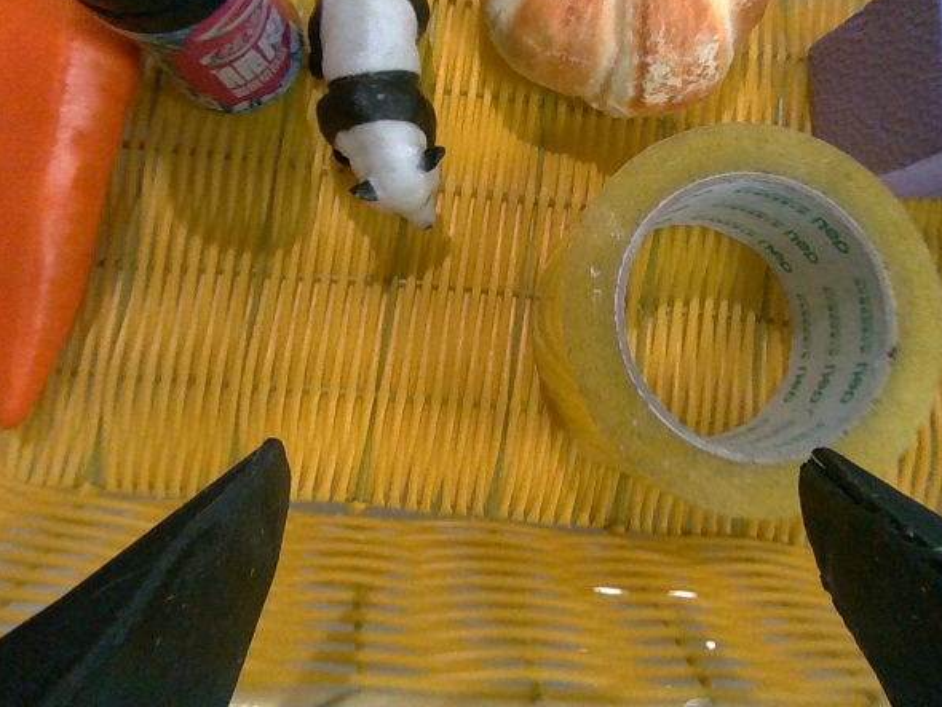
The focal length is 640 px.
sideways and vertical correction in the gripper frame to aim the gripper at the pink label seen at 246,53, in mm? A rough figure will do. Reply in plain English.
To center the pink label seen at 246,53 on the tool axis, the gripper moves 76 millimetres to the left and 48 millimetres up.
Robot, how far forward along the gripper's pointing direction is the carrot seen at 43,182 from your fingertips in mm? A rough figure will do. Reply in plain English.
The approach-axis offset between the TCP and the carrot seen at 43,182 is 101 millimetres.
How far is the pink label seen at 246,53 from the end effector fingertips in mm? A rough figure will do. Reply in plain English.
The pink label seen at 246,53 is located 149 millimetres from the end effector's fingertips.
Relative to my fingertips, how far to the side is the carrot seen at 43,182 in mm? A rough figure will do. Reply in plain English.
The side-to-side move that centers the gripper on the carrot seen at 43,182 is 134 millimetres to the left.
